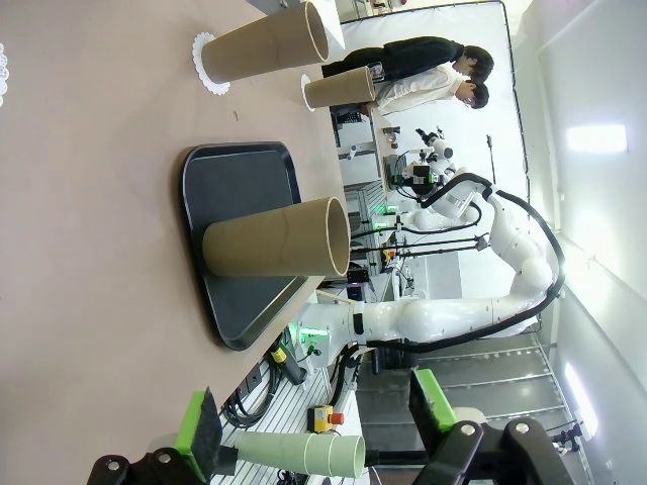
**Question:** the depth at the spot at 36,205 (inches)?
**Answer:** 8.4

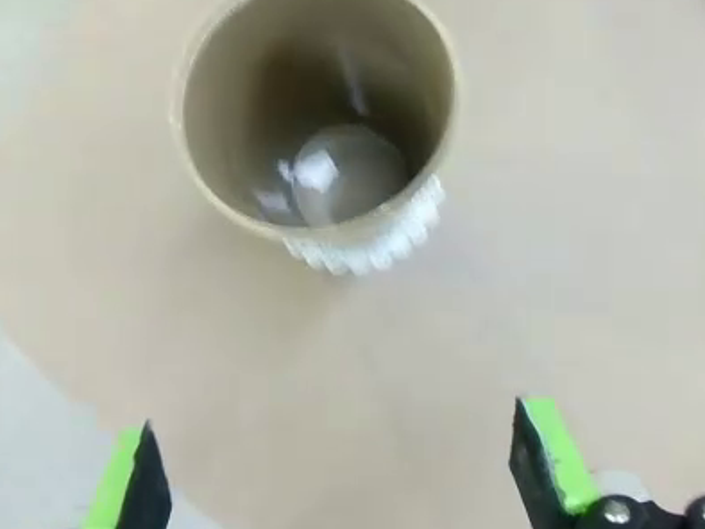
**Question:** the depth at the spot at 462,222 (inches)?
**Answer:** 13.4

